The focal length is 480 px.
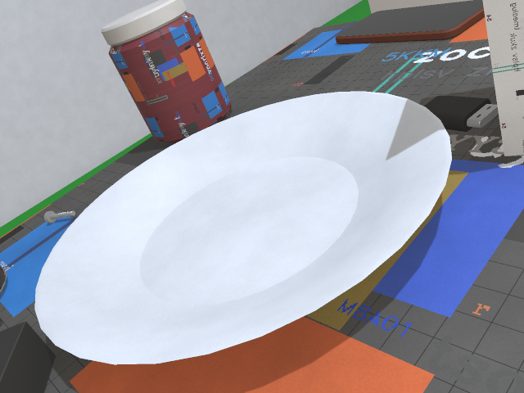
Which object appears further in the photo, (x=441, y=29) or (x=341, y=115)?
(x=441, y=29)

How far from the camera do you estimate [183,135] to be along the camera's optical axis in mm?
420

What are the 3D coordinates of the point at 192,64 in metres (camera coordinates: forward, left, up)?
(0.401, 0.058, 0.110)

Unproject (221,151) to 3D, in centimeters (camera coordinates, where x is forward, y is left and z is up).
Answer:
(34.3, 2.9, 3.2)

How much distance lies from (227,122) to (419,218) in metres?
0.204

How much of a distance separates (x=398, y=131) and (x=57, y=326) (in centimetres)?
19.6

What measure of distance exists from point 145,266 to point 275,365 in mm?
114

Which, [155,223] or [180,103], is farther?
[180,103]

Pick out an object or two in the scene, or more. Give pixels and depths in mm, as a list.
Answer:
- plug (463,111): 268 mm
- phone (414,24): 441 mm

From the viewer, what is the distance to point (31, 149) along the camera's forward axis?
2.494m

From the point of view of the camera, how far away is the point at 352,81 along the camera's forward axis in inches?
15.78

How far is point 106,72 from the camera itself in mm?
2653

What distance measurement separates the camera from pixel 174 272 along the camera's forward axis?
0.252 metres

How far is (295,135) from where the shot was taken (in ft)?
1.066

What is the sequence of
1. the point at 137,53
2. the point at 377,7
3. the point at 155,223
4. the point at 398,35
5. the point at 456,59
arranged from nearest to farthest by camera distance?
1. the point at 155,223
2. the point at 456,59
3. the point at 137,53
4. the point at 398,35
5. the point at 377,7

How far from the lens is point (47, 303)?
235 mm

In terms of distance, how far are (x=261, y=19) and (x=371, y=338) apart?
327.7cm

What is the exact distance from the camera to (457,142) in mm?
263
